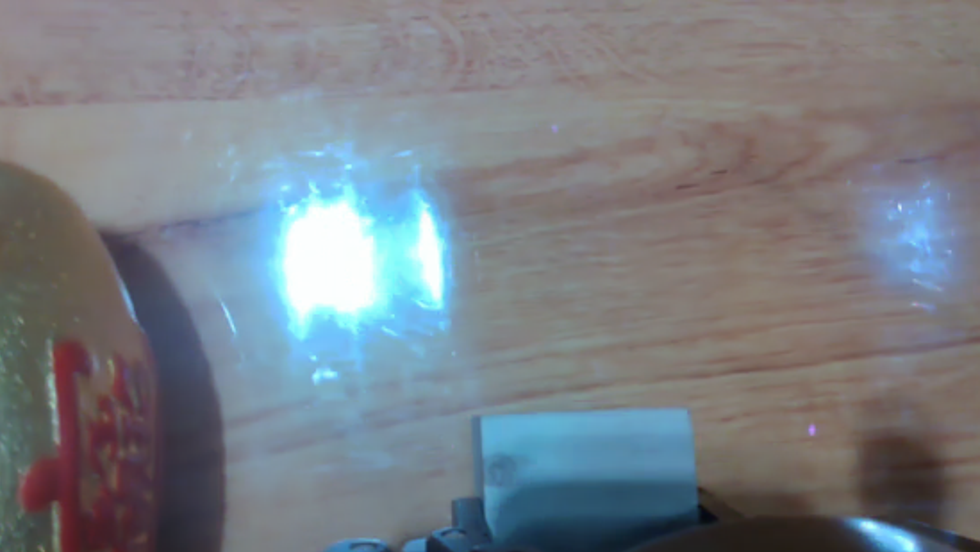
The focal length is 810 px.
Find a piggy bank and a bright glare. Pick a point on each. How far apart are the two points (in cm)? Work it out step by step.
Piggy bank: pixel (11, 465), depth ≈ 16.2 cm
Bright glare: pixel (329, 242), depth ≈ 26.4 cm
Gap across the image ≈ 7.4 cm
Depth gap = 26.4 − 16.2 = 10.2 cm
Distance = √(gap across the image² + depth gap²) = √(7.4² + 10.2²) = 12.6 cm
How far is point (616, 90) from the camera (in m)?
0.267
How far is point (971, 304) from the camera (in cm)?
26.4
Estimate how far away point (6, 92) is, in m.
0.266
